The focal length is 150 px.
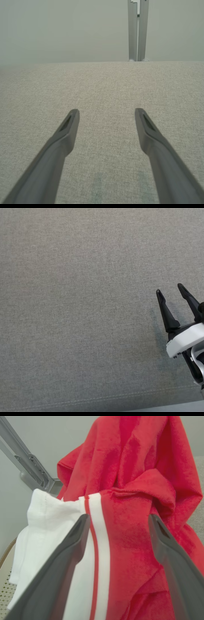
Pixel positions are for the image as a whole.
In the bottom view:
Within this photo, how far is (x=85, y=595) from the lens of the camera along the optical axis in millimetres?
107

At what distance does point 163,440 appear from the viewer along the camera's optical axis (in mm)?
128

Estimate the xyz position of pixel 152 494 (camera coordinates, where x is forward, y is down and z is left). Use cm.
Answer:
(11.4, -1.8, -4.0)

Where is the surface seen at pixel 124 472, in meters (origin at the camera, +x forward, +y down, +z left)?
(0.121, -0.038, -0.019)

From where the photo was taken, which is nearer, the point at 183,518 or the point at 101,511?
the point at 101,511

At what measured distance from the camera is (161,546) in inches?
3.18

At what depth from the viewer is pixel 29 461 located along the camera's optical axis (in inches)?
24.89

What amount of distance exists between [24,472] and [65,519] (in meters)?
0.557

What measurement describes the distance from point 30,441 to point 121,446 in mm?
650

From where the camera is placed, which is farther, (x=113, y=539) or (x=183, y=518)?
(x=183, y=518)

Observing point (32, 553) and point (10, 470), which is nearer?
point (32, 553)

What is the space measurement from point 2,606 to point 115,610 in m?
0.521

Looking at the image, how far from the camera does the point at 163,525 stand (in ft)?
0.300

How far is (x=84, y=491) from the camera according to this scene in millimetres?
133

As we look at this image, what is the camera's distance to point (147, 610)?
0.119m

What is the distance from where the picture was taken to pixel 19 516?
1.888 feet

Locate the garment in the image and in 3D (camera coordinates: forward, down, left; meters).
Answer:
[137, 481], at (0.118, -0.029, -0.029)
